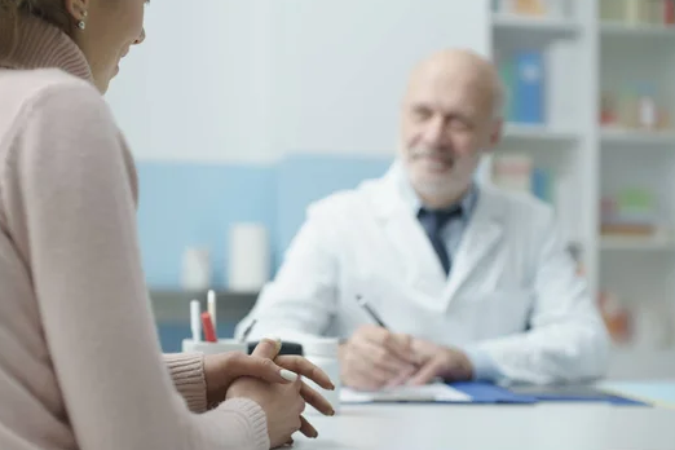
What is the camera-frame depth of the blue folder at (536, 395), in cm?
165.5
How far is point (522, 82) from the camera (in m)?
3.72
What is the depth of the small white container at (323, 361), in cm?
141.5
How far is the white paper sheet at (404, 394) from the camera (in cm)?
159.0
